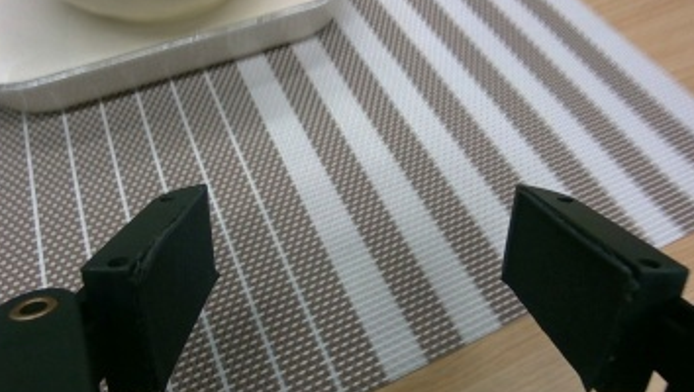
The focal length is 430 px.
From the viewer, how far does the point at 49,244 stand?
119 millimetres

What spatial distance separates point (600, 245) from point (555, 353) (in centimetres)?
5.3

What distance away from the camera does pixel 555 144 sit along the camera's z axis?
0.150 meters

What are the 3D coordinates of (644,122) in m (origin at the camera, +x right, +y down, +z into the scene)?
(0.106, -0.026, 0.157)

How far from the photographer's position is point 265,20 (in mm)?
151

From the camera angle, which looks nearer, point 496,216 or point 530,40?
point 496,216

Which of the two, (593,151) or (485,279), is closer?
(485,279)

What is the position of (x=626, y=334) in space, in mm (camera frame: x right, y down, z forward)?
(44, 22, 68)

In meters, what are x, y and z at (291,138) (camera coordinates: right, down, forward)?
(-0.019, -0.019, 0.144)

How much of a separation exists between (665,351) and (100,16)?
0.205 meters

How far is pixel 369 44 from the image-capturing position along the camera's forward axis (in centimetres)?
17.1

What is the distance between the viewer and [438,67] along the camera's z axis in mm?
166

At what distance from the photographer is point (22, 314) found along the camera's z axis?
0.060 m

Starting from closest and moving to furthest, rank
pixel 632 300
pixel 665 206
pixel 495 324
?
pixel 632 300 < pixel 495 324 < pixel 665 206

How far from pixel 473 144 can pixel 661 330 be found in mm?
89

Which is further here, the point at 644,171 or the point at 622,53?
the point at 622,53

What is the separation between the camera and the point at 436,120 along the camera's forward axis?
152 mm

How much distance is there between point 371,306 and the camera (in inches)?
4.55

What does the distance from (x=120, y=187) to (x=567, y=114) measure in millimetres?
155

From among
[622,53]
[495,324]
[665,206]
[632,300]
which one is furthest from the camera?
[622,53]

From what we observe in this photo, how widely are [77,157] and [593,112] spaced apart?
0.180m

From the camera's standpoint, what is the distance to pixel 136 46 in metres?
0.162

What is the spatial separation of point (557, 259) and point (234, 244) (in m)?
0.084
